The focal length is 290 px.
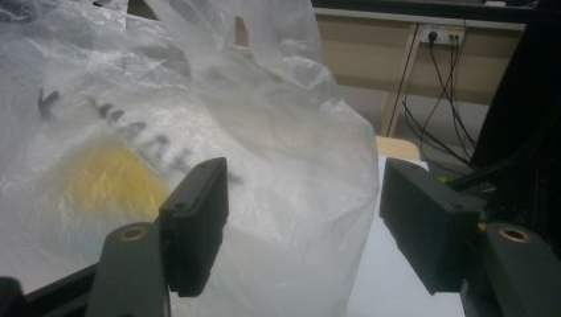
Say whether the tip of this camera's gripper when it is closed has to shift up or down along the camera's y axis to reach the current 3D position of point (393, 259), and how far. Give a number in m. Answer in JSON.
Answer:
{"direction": "down", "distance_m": 0.092}

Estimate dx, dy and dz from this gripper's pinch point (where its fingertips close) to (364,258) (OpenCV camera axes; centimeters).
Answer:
(7.3, 9.0, 16.6)

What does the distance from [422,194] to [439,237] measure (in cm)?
1.2

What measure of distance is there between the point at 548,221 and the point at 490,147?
0.33m

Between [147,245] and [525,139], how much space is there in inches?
55.07

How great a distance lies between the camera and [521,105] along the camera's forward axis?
1.03 m

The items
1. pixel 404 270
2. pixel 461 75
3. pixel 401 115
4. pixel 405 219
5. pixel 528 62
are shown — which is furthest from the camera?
pixel 401 115

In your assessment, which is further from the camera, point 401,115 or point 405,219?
point 401,115

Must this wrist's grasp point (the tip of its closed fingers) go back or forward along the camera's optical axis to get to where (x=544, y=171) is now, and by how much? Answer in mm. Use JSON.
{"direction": "forward", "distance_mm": 912}

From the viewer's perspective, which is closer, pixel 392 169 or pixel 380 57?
pixel 392 169

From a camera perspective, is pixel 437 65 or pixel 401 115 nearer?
pixel 437 65

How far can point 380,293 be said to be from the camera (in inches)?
9.82

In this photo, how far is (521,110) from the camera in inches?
41.02

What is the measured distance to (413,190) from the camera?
0.08m

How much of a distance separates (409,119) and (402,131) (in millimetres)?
102

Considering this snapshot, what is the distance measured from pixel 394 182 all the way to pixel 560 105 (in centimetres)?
121.8

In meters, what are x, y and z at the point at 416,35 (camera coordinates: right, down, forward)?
(0.655, -0.597, 1.376)

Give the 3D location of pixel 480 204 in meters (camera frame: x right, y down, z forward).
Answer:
(0.937, 0.213, 1.332)

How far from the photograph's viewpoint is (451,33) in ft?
4.31

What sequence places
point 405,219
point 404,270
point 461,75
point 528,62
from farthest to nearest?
point 461,75, point 528,62, point 404,270, point 405,219

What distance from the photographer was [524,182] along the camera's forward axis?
1115mm

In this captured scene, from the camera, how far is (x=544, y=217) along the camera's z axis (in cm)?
102.9

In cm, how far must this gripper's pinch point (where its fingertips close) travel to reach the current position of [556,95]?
124.4

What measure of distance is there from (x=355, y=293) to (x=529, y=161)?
3.859 feet

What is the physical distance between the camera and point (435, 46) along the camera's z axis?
1362 millimetres

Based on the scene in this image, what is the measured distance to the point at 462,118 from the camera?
151.6 cm

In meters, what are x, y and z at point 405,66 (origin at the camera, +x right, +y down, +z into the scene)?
(0.645, -0.474, 1.473)
